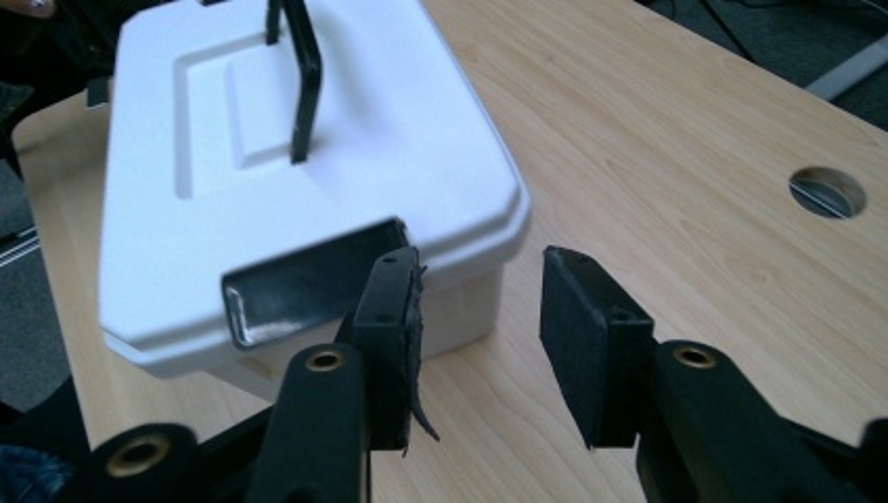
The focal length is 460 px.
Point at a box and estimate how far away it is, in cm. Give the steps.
Position in the image: (214, 206)
Edge pixels: (105, 200), (528, 200)
Apparent size = 528 - 105 = 423 px
Real size: about 18.5 cm
Depth = focal length * real size / apparent size = 460 * 18.5 / 423 = 20.1 cm
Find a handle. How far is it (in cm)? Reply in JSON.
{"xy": [306, 51], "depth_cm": 17.8}
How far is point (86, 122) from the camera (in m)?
0.460
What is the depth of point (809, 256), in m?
0.309
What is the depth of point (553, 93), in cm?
41.5
